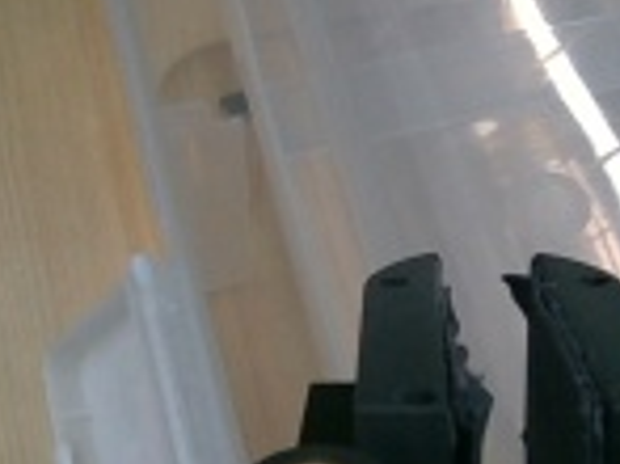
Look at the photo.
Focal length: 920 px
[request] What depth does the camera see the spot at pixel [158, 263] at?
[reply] 188 mm
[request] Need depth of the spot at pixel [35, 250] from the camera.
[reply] 299 mm
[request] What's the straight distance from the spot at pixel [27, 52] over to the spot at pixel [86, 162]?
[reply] 49 mm
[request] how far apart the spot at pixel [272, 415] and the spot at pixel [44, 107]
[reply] 133 mm
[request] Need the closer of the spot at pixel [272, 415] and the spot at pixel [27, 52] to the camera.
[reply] The spot at pixel [272, 415]
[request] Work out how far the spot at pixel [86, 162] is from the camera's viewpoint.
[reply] 314 mm
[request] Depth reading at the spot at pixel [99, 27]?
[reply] 339 mm
